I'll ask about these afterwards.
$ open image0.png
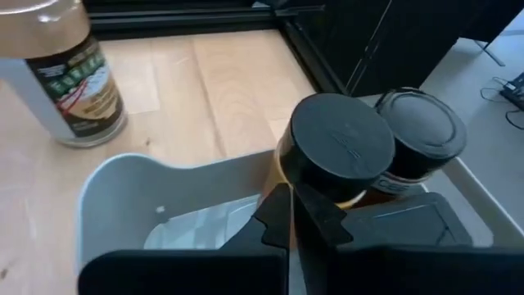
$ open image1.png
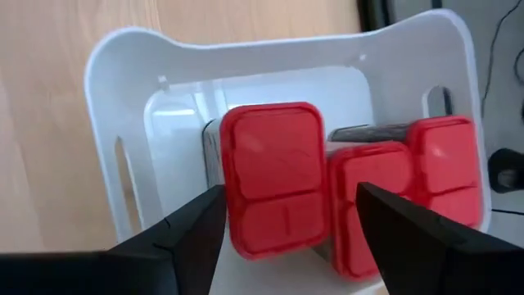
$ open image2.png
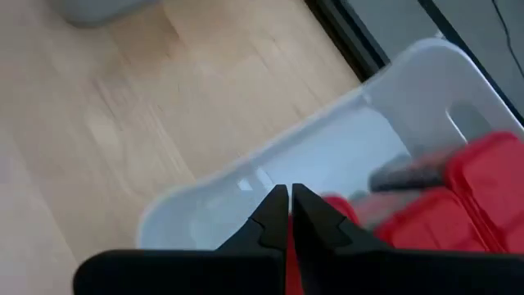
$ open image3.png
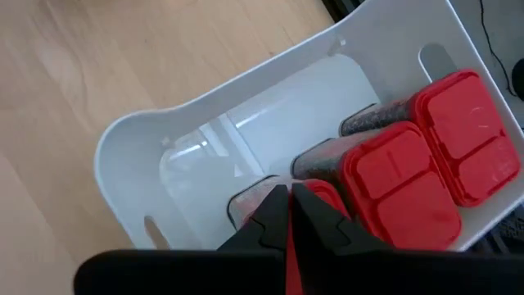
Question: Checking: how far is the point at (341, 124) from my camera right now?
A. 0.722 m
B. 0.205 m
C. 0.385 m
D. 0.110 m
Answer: B.

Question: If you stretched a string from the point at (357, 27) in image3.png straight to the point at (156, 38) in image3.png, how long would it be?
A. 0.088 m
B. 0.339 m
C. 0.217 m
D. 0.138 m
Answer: D.

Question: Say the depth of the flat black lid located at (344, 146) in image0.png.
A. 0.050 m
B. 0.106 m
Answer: B.

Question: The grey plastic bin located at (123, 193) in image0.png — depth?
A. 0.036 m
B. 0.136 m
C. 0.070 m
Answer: B.

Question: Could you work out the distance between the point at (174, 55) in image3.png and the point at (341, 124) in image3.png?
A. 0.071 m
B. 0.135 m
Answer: B.

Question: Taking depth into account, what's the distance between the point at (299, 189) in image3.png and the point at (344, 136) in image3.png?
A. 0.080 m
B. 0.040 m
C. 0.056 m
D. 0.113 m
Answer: D.

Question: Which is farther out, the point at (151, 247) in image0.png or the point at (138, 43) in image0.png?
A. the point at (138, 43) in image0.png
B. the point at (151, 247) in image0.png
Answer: A.

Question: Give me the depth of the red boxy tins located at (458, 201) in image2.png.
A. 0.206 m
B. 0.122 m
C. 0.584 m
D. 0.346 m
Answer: B.

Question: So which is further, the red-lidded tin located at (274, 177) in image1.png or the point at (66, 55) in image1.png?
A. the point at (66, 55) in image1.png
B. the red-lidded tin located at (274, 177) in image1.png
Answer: A.

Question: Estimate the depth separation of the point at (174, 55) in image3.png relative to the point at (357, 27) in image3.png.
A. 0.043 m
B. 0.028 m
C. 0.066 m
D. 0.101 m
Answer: B.

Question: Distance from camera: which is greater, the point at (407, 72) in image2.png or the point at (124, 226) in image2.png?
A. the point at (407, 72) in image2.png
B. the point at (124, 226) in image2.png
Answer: B.

